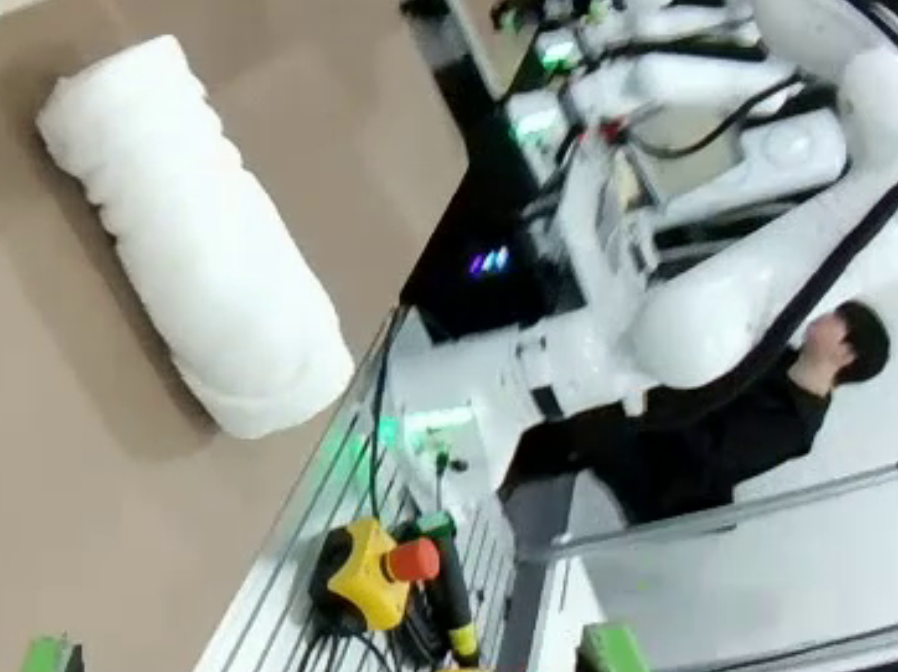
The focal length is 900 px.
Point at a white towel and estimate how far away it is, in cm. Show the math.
Position in the image: (192, 241)
Endpoints: (94, 66), (304, 420)
Size in pixels = √((304 - 94)² + (420 - 66)²) = 412 px
Real size ≈ 20.4 cm
Distance from the camera = focal length · real size / size in pixels = 900 · 20.4 / 412 = 44.6 cm
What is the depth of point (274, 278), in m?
0.437
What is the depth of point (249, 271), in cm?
43.0
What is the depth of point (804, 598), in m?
2.507
